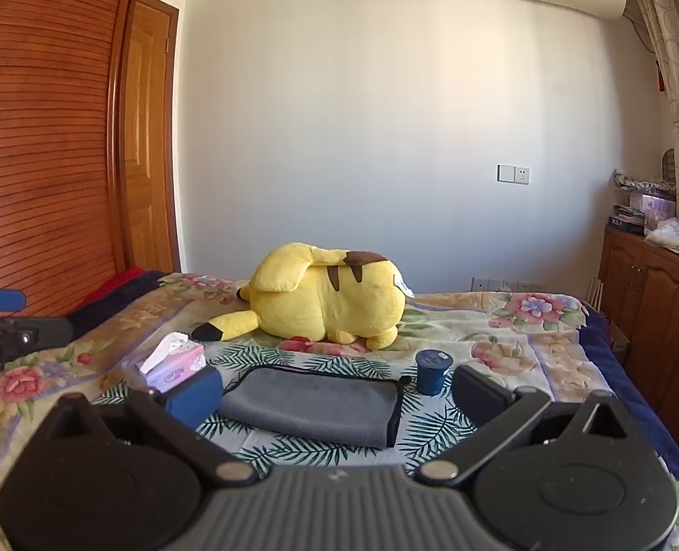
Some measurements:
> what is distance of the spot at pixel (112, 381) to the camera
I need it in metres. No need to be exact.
Approx. 0.59 metres
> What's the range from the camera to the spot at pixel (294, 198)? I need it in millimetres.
Approx. 1838 millimetres
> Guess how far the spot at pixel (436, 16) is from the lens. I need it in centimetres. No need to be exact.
Approx. 138 centimetres
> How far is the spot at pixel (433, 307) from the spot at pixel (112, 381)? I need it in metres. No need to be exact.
Approx. 0.86 metres
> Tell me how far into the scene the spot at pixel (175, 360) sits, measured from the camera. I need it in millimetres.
Approx. 588 millimetres
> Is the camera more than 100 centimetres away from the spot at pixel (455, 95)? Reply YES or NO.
YES
